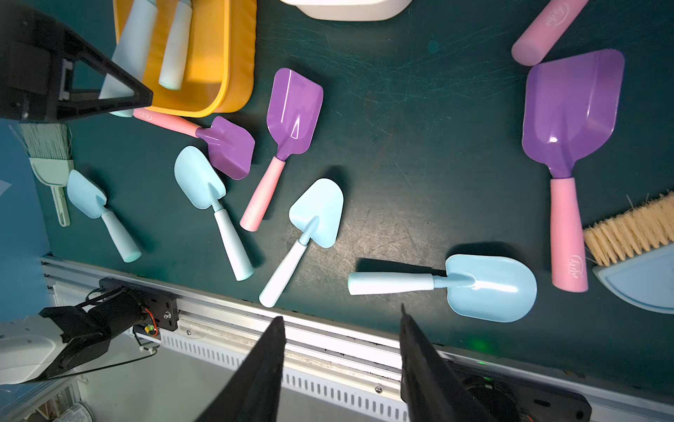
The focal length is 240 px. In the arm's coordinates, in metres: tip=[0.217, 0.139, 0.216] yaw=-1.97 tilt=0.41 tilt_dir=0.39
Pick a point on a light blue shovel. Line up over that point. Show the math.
Light blue shovel: pixel (490, 285)
Spot straight below the gripper: (389, 214)
Offset right in the picture ≈ 0.114 m
Offset up in the picture ≈ -0.065 m
Picture right, in the arm's axes = (cos(yaw), sin(yaw)) = (cos(-1.97), sin(-1.97)) = (-0.389, -0.921)
Picture up, in the arm's axes = (-sin(yaw), cos(yaw)) = (0.921, -0.389)
Move = offset right × picture right + offset up × picture up = 0.114 × (-0.389, -0.921) + (-0.065) × (0.921, -0.389) = (-0.104, -0.080) m
New position = tip + move = (0.217, 0.139) + (-0.104, -0.080) = (0.113, 0.059) m
Distance to move = √((-0.104)² + (-0.080)²) = 0.131 m
Lined up to begin with (within 0.02 m)? 0.131 ≥ 0.02, so no
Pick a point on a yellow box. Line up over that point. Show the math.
Yellow box: pixel (204, 80)
Spot straight below the gripper: (389, 214)
Offset right in the picture ≈ -0.260 m
Offset up in the picture ≈ 0.161 m
Picture right, in the arm's axes = (cos(yaw), sin(yaw)) = (cos(-1.97), sin(-1.97)) = (-0.389, -0.921)
Picture up, in the arm's axes = (-sin(yaw), cos(yaw)) = (0.921, -0.389)
Move = offset right × picture right + offset up × picture up = -0.260 × (-0.389, -0.921) + 0.161 × (0.921, -0.389) = (0.249, 0.177) m
New position = tip + move = (0.217, 0.139) + (0.249, 0.177) = (0.466, 0.316) m
Distance to move = √(0.249² + 0.177²) = 0.305 m
Lined up to begin with (within 0.02 m)? 0.305 ≥ 0.02, so no
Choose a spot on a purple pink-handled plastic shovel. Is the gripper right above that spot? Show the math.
Purple pink-handled plastic shovel: pixel (296, 101)
Spot straight below the gripper: (389, 214)
Offset right in the picture ≈ -0.115 m
Offset up in the picture ≈ 0.125 m
Picture right, in the arm's axes = (cos(yaw), sin(yaw)) = (cos(-1.97), sin(-1.97)) = (-0.389, -0.921)
Picture up, in the arm's axes = (-sin(yaw), cos(yaw)) = (0.921, -0.389)
Move = offset right × picture right + offset up × picture up = -0.115 × (-0.389, -0.921) + 0.125 × (0.921, -0.389) = (0.160, 0.057) m
New position = tip + move = (0.217, 0.139) + (0.160, 0.057) = (0.377, 0.196) m
Distance to move = √(0.160² + 0.057²) = 0.170 m
Lined up (within 0.02 m)? 0.170 ≥ 0.02, so no
